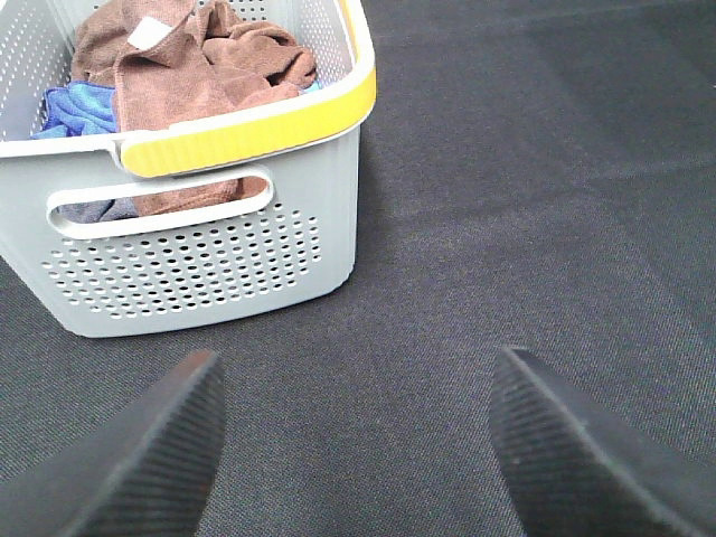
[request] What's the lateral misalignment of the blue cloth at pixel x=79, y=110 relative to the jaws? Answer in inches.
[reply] Looks like 8.9 inches to the left.
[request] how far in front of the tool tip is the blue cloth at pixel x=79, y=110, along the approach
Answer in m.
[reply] About 0.376 meters.
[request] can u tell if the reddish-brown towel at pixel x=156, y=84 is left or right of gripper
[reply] Should be left.
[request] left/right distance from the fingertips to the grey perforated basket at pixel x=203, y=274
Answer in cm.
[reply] It's 9.8 centimeters to the left.
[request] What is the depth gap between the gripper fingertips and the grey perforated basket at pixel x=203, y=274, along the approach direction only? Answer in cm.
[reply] Estimated 23.6 centimeters.
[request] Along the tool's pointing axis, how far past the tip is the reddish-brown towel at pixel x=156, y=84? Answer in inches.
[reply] Something like 14.3 inches.
